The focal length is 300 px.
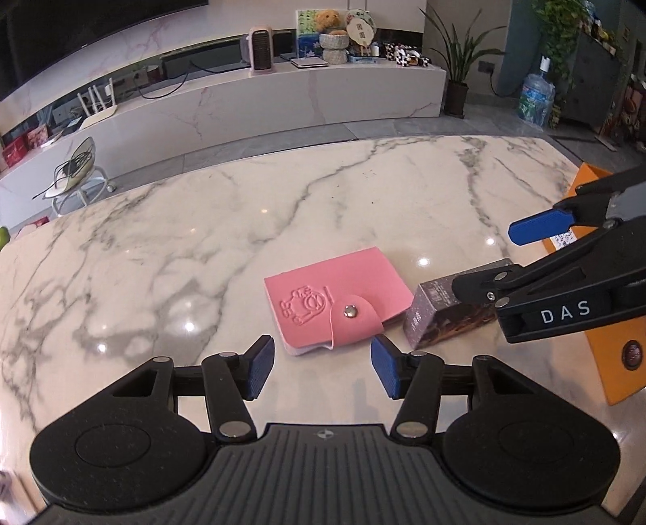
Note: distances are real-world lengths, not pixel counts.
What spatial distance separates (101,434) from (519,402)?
102mm

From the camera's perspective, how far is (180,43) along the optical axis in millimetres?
1019

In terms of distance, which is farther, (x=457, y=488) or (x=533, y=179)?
(x=533, y=179)

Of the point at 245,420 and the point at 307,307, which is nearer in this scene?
the point at 245,420

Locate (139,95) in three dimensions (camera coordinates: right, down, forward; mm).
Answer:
(-893, -839, 1072)

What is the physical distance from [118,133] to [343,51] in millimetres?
1132

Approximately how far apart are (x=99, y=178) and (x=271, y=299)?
135.4 centimetres

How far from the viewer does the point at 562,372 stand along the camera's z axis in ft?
0.64

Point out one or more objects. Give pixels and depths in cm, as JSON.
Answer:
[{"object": "pink snap-button card holder", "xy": [337, 297], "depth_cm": 22.4}, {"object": "dark box marked PHOTO CARD", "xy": [448, 313], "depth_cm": 18.5}, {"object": "marble table", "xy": [202, 242], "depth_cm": 29.3}]

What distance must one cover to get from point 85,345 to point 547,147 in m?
0.85

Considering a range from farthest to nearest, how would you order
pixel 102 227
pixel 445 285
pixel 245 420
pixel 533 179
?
1. pixel 533 179
2. pixel 102 227
3. pixel 445 285
4. pixel 245 420

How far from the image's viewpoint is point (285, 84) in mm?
1162

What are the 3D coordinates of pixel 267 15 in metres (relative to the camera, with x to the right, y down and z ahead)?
(-0.282, -1.240, 1.060)

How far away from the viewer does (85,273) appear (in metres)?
0.27

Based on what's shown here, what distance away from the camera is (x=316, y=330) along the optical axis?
0.679ft

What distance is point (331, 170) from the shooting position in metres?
0.38

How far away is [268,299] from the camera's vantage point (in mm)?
250

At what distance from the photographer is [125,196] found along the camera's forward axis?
357 millimetres
